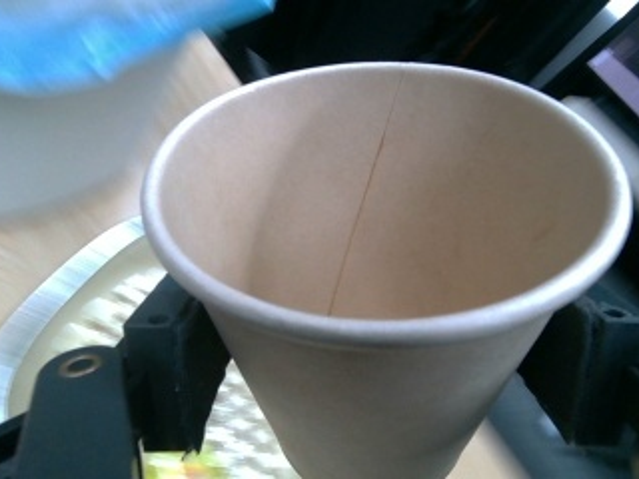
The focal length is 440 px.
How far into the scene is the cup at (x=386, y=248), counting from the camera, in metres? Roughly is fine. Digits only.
0.13

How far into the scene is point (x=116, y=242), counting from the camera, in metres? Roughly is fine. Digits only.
0.20

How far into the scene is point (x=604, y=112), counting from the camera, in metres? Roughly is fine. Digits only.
1.37

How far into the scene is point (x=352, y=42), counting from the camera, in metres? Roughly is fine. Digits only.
1.66

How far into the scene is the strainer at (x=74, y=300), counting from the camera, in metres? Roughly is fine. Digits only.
0.19

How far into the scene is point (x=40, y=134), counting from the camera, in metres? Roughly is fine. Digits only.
0.26

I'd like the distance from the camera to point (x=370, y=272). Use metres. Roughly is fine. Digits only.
0.14

